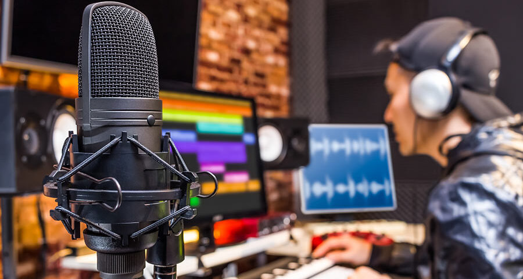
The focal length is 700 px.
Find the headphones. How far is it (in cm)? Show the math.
Pixel: (439, 82)
Endpoints: (419, 115), (470, 28)
Apparent span = √((470 − 419)² + (115 − 28)²) = 101 px
Actual span ≈ 18.7 cm
Depth = focal length × actual span ÷ apparent span = 700 × 18.7 ÷ 101 = 129.6 cm
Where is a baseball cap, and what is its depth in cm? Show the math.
Pixel: (464, 67)
Endpoints: (412, 29), (511, 111)
Apparent span = √((511 − 412)² + (111 − 29)²) = 129 px
Actual span ≈ 24.4 cm
Depth = focal length × actual span ÷ apparent span = 700 × 24.4 ÷ 129 = 132.4 cm
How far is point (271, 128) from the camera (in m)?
1.502
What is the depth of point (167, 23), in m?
1.222
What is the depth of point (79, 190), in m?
0.695
